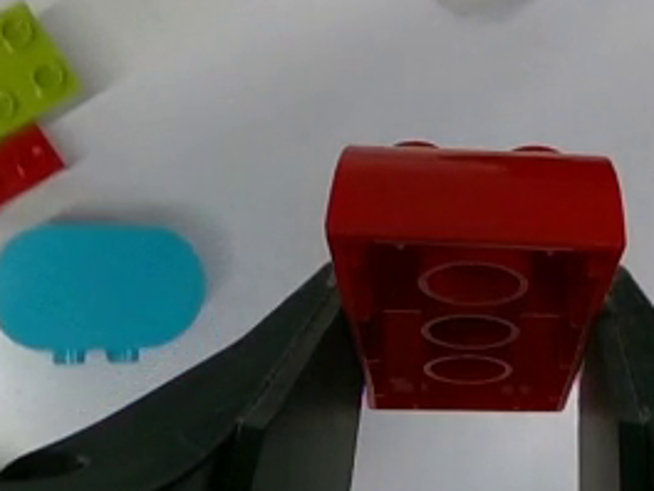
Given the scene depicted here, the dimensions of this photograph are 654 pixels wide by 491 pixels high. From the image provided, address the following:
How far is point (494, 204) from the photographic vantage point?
0.11 meters

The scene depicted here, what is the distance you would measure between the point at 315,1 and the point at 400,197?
0.27m

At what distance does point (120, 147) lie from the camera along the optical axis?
13.64 inches

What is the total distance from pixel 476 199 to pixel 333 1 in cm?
27.5

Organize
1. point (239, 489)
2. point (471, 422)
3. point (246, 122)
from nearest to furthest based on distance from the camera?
point (239, 489) → point (471, 422) → point (246, 122)

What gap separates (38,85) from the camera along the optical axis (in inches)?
11.87

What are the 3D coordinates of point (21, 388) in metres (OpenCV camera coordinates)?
(-0.097, 0.045, 0.337)

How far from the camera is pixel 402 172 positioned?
4.31 inches

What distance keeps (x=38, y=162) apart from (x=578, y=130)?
0.21 meters

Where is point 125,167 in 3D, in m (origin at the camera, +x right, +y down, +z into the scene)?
(-0.067, -0.027, 0.347)

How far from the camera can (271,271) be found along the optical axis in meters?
0.36

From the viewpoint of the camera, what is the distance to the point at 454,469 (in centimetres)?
7.4

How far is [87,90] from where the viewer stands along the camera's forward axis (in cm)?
34.4

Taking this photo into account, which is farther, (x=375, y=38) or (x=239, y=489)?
(x=375, y=38)

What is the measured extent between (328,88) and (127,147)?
0.245ft

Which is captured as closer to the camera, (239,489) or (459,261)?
(239,489)

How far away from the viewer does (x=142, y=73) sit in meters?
0.35

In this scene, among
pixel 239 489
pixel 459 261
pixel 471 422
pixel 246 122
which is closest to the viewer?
pixel 239 489

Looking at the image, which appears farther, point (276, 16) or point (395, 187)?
point (276, 16)

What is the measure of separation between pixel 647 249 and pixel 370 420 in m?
0.34

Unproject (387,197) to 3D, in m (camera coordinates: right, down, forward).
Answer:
(0.007, -0.005, 0.108)

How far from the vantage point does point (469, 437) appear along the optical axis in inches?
3.26

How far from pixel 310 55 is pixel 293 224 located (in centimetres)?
6.3
